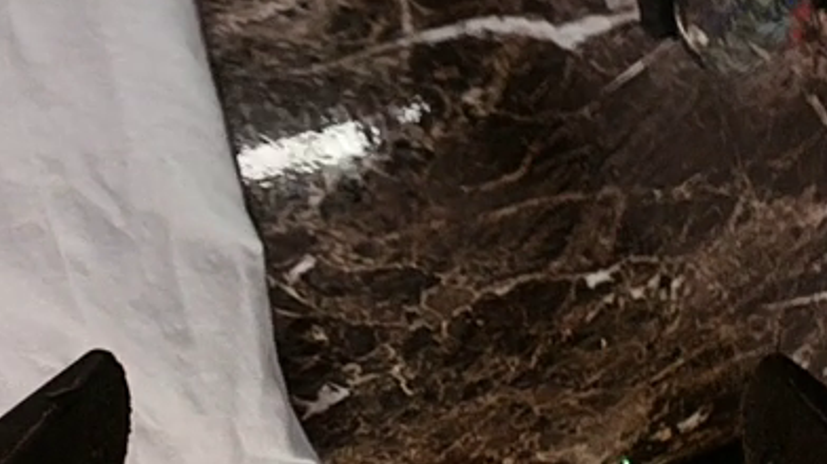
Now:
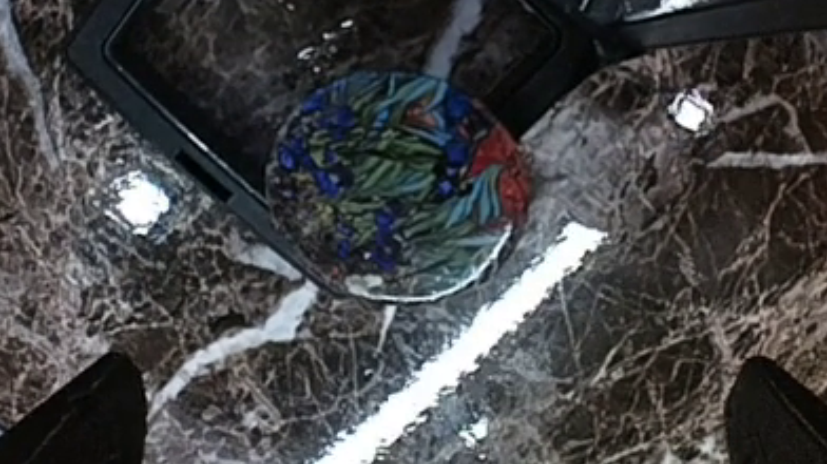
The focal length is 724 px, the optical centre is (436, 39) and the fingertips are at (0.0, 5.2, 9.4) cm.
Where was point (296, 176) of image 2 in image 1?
out of view
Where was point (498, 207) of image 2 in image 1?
[780, 40]
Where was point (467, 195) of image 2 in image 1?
[775, 22]
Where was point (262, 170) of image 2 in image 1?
out of view
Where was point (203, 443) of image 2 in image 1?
[405, 96]
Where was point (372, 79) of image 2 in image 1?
out of view
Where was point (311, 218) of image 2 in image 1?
out of view
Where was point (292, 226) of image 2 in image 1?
out of view
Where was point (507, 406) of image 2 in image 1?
[627, 179]
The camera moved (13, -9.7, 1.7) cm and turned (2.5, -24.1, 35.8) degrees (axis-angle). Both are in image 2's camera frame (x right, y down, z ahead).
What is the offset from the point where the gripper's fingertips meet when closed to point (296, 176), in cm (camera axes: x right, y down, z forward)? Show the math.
Same point in image 1: out of view, so can't triangulate
Depth by eye ≈ 11.6 cm
Right of the camera = (x - centre x) × depth / focal length = (296 - 436) × 11.6 / 724 = -2.2 cm
Down from the camera = (y - centre y) × depth / focal length = (176 - 39) × 11.6 / 724 = 2.2 cm
From the fingertips = (right, down, depth) - fingertips = (-2.2, 2.2, 11.6) - (0.0, 5.2, 9.4) = (-2.2, -3.0, 2.2) cm
If I closed now, would that point be between the fingertips? no
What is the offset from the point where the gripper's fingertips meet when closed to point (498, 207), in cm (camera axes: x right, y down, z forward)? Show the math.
Same point in image 1: (780, 40)
Lens distortion: significant, but it mostly cancels in the depth
Corrected for the turn = (780, 40) rotated by (-2.5, 24.1, -35.8) degrees = (1163, -312)
Parallax in x = 1163 - 498 = 665 px
Pixels from centre = 1163 - 436 = 727 px
Depth = (focal length × move right - pixels from centre × move ahead) / parallax = (724 × 13 - 727 × 1.7) / 665 = (9412 - 1235.9) / 665 = 8176.1 / 665 = 12.3 cm
Right of the camera = (x - centre x) × depth / focal length = (498 - 436) × 12.3 / 724 = 1.1 cm
Down from the camera = (y - centre y) × depth / focal length = (207 - 39) × 12.3 / 724 = 2.9 cm
From the fingertips = (right, down, depth) - fingertips = (1.1, 2.9, 12.3) - (0.0, 5.2, 9.4) = (1.1, -2.3, 2.9) cm
If I closed now, would that point be between the fingertips? no
